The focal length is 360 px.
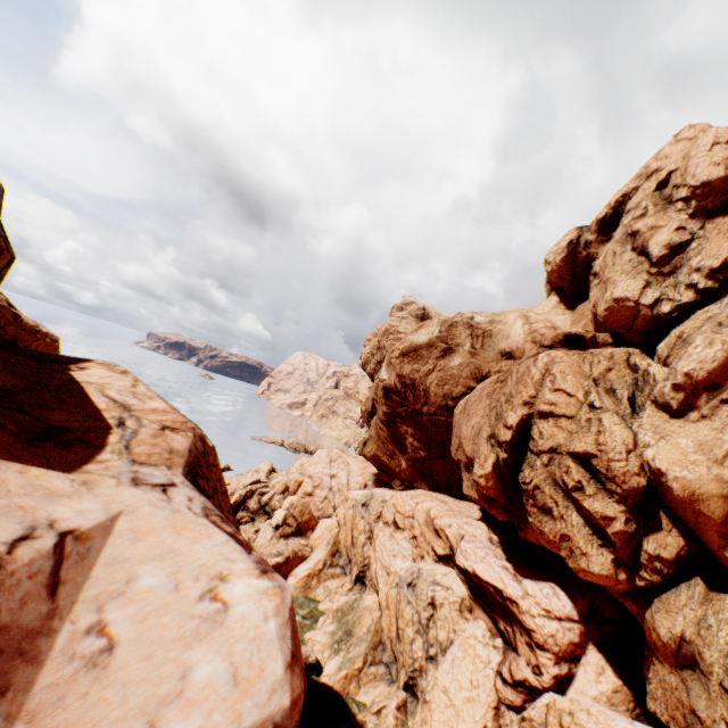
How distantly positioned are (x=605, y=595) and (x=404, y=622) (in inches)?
405

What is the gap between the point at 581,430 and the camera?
42.9 ft

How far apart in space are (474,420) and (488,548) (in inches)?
256

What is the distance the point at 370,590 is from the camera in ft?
92.7

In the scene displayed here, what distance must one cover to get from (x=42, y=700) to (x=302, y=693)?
4.59 metres

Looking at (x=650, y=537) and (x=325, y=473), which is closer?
(x=650, y=537)

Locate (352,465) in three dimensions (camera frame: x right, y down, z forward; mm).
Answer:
(-1296, 11048, 39500)

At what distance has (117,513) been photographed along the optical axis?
866 centimetres

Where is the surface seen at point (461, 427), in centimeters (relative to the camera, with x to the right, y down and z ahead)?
(573, 372, 2145)

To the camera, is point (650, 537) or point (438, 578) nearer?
point (650, 537)

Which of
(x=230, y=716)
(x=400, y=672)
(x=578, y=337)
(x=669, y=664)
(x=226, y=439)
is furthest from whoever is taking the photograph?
(x=226, y=439)

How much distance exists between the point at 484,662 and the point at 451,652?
5.92ft

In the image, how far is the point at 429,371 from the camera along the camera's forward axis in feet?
89.5

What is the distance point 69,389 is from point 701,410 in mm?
19742

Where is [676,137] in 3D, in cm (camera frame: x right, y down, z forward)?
(1599, -1162, 1864)

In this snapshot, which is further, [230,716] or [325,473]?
[325,473]

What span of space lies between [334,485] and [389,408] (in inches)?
587

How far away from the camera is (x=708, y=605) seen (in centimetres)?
1059

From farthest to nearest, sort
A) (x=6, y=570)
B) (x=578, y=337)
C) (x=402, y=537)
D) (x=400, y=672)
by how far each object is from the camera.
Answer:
(x=402, y=537)
(x=400, y=672)
(x=578, y=337)
(x=6, y=570)

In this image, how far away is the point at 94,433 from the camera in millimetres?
10781

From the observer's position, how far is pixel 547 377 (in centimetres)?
1494

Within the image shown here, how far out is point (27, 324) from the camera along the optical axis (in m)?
21.3

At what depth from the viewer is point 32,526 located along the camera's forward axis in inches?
275
